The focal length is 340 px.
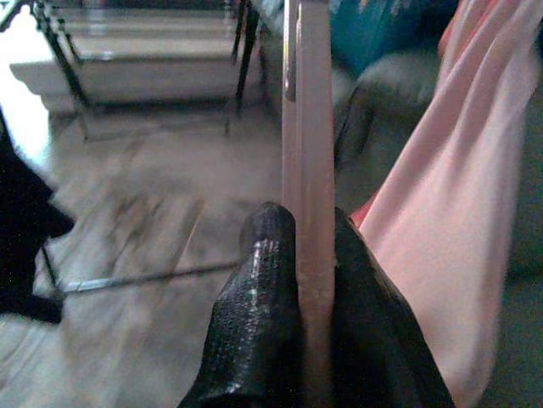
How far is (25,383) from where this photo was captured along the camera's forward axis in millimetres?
674

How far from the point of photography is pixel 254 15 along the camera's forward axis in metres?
1.004

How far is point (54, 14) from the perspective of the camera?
0.913 metres

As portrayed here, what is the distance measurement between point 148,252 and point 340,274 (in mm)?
900

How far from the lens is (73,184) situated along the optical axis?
1.019m

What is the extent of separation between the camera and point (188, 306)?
804mm

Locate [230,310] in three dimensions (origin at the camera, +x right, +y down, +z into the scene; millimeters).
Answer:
(-7, 18, 57)

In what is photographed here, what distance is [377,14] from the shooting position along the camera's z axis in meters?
0.663

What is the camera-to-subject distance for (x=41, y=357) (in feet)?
2.321

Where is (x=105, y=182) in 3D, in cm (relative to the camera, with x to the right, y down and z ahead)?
(-50.0, -5.9, 103.8)

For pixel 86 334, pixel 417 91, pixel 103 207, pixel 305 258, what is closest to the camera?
pixel 305 258

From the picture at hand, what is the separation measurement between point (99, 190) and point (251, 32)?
659mm

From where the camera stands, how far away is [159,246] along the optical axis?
0.905m

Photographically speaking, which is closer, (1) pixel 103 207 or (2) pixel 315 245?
(2) pixel 315 245

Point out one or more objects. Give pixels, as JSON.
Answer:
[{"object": "pink hanger", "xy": [307, 128]}]

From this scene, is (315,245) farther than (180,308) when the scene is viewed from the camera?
No

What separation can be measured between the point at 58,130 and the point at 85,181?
0.290 metres

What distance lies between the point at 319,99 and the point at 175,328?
797 mm
